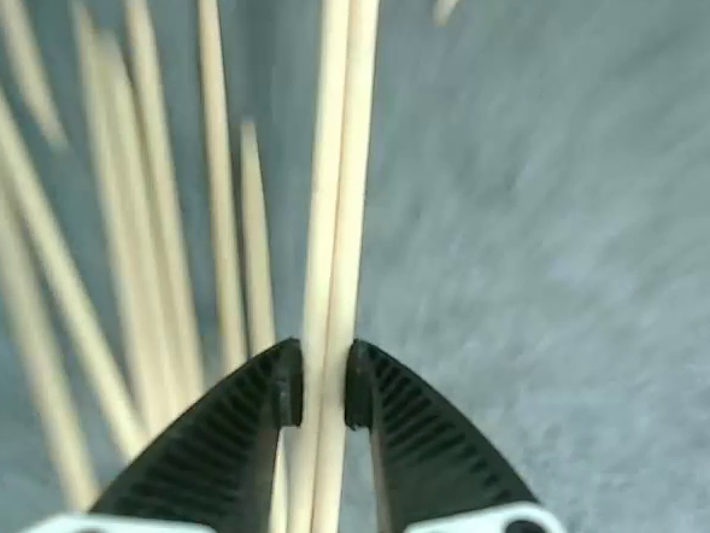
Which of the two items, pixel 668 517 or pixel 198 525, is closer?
pixel 198 525

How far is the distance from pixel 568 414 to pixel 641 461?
0.092ft

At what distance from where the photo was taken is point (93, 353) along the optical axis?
0.17m

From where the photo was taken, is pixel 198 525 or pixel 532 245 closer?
pixel 198 525

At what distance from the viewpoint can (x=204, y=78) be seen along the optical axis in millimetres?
171

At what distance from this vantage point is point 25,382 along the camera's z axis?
0.16 m

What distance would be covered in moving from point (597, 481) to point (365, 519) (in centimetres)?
7.4

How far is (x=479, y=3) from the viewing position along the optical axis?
0.582 feet

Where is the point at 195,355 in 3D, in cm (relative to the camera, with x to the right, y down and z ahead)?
(-4.8, 2.7, 16.7)

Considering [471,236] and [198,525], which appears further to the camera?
[471,236]

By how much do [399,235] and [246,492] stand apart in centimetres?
10.4

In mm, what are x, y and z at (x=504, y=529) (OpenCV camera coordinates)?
(21, 36, 76)

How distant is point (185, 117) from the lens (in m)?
0.17

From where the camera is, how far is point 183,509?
8.0 cm

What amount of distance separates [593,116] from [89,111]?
16.2 cm

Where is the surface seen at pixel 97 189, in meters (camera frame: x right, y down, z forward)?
(-0.080, -0.024, 0.170)

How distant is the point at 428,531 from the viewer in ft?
0.25

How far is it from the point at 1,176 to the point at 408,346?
0.447ft

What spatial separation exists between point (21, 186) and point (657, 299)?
20.5cm

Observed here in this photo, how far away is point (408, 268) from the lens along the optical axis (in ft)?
0.57

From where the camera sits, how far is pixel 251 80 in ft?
0.57
